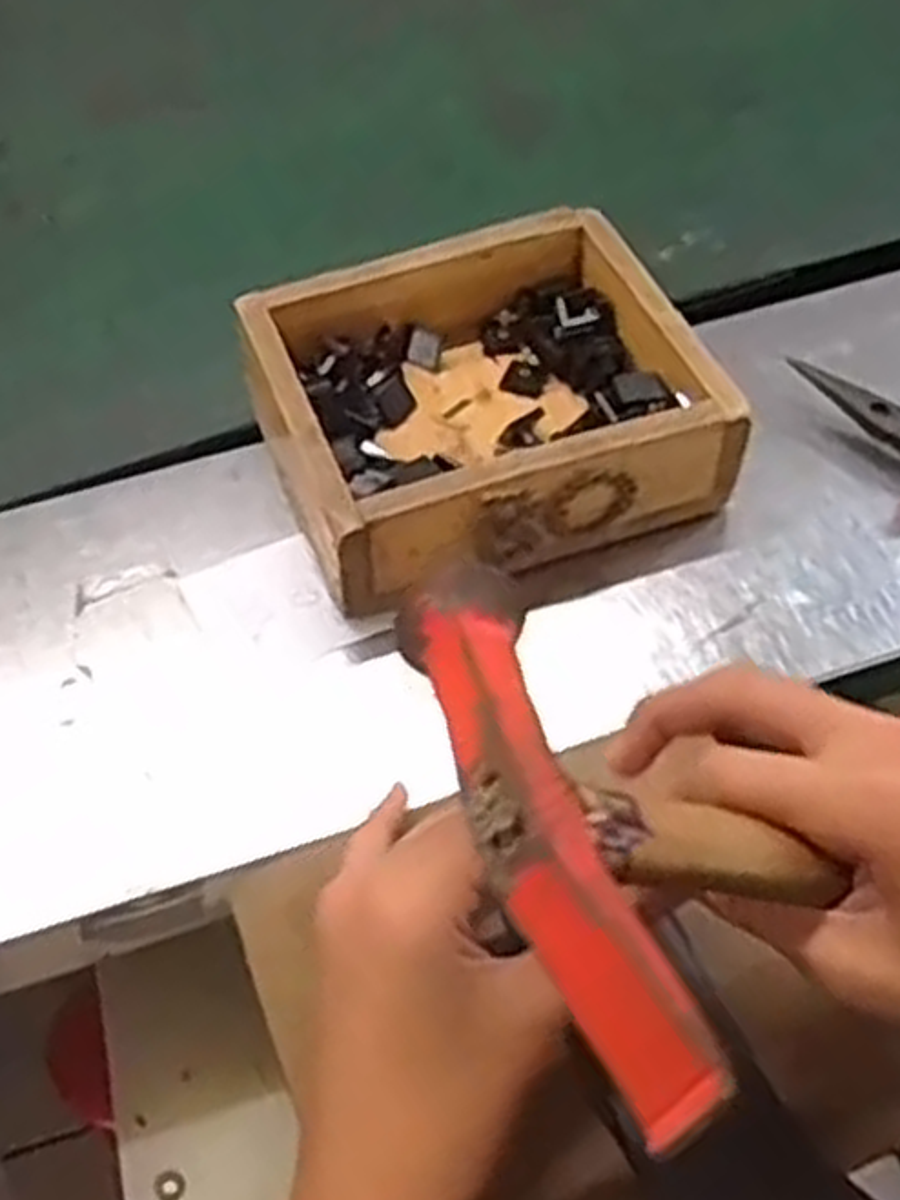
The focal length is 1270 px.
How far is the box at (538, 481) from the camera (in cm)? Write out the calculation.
Opposite edges: (283, 494), (721, 365)
Physical span: about 20.4 cm
Apparent span = sqrt((721 - 283)^2 + (494 - 365)^2) = 457 px
Depth = focal length * physical span / apparent span = 1270 * 20.4 / 457 = 56.7 cm
